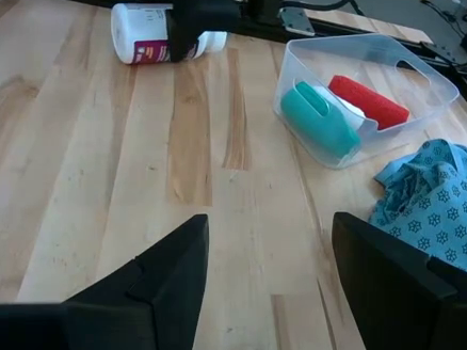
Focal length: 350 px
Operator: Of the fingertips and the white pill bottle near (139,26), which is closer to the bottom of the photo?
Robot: The fingertips.
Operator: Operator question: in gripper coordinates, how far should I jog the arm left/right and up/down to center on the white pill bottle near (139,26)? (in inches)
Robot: Left by 5.0in, up by 2.9in.
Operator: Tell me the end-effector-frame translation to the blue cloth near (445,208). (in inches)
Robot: Right by 5.7in, down by 2.6in, forward by 5.8in.
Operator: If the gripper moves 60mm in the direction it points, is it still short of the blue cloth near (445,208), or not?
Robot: Yep.
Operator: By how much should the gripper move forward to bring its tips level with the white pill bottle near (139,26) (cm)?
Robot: 31.4cm.
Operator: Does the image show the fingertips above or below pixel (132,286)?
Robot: Above.
